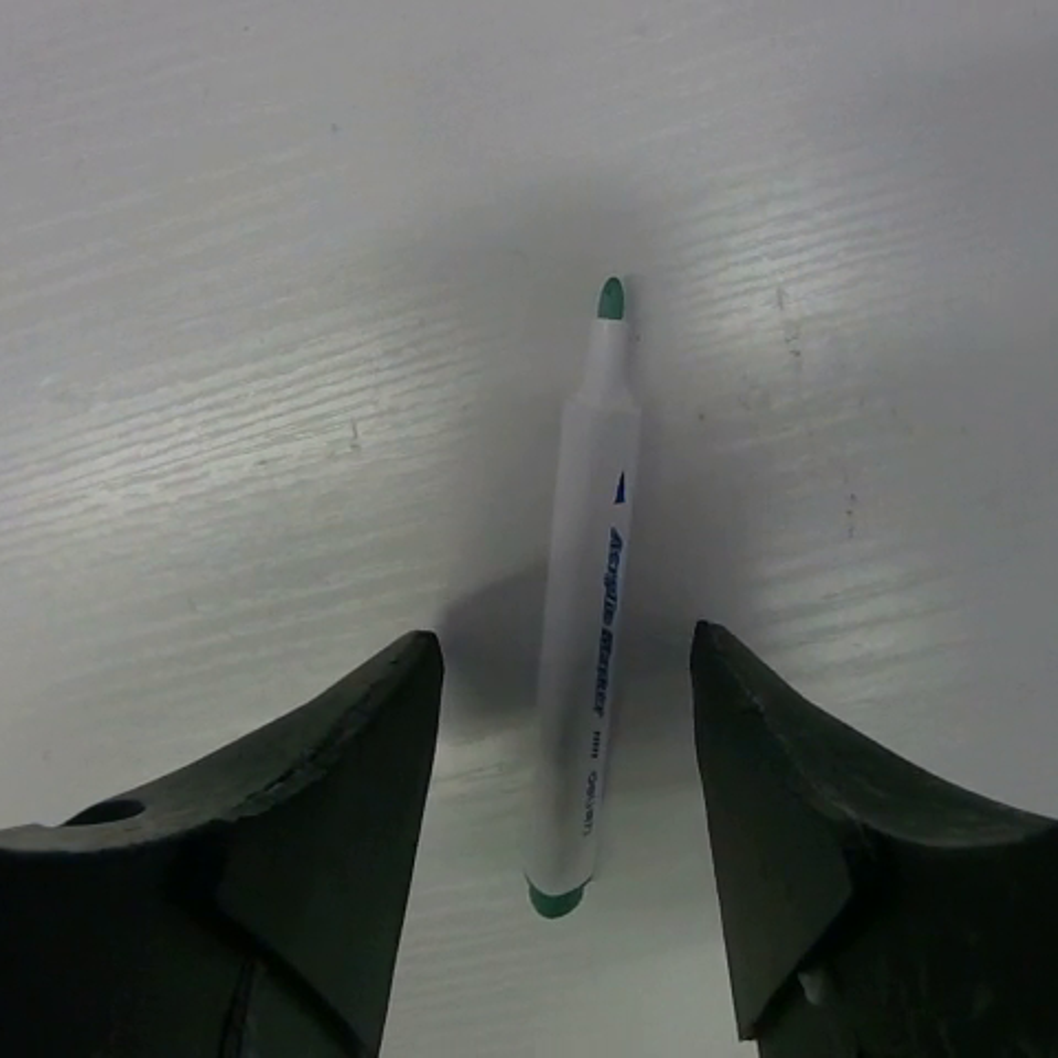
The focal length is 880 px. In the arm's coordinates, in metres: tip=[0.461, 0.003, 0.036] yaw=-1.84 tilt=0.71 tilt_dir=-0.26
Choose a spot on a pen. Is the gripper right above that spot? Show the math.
Pen: pixel (594, 501)
Where the gripper would land: (564, 647)
Gap right in the picture: about 0.005 m
Gap up in the picture: about 0.025 m
Picture right, in the arm's axes = (cos(yaw), sin(yaw)) = (cos(-1.84), sin(-1.84)) = (-0.266, -0.964)
Picture up, in the arm's axes = (-sin(yaw), cos(yaw)) = (0.964, -0.266)
Move = gap right * picture right + gap up * picture up = 0.005 * (-0.266, -0.964) + 0.025 * (0.964, -0.266) = (0.023, -0.011) m
Target = tip + move = (0.461, 0.003) + (0.023, -0.011) = (0.484, -0.008) m
Distance to move = sqrt(0.023^2 + (-0.011)^2) = 0.025 m
Lined up (within 0.02 m)? 0.025 >= 0.02, so no
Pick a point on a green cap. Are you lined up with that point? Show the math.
Green cap: pixel (549, 904)
Where the gripper would land: (564, 647)
Gap right in the picture: about -0.003 m
Gap up in the picture: about -0.048 m
Picture right, in the arm's axes = (cos(yaw), sin(yaw)) = (cos(-1.84), sin(-1.84)) = (-0.266, -0.964)
Picture up, in the arm's axes = (-sin(yaw), cos(yaw)) = (0.964, -0.266)
Move = gap right * picture right + gap up * picture up = -0.003 * (-0.266, -0.964) + (-0.048) * (0.964, -0.266) = (-0.045, 0.016) m
Target = tip + move = (0.461, 0.003) + (-0.045, 0.016) = (0.416, 0.019) m
Distance to move = sqrt((-0.045)^2 + 0.016^2) = 0.048 m
Lined up (within 0.02 m)? 0.048 >= 0.02, so no
